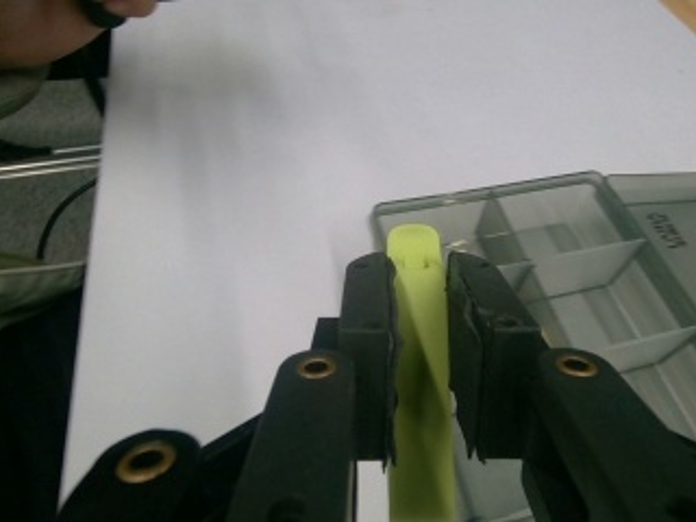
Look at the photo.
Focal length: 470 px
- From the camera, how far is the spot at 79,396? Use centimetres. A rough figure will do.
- Around 22 centimetres
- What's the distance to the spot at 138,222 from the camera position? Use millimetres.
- Around 283 millimetres
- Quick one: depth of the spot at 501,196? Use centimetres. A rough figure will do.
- Around 25 centimetres
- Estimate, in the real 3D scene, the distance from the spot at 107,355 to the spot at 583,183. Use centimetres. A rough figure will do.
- Around 26 centimetres
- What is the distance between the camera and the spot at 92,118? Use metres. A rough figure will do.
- Around 1.29 metres
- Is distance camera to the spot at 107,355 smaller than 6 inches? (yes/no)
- No
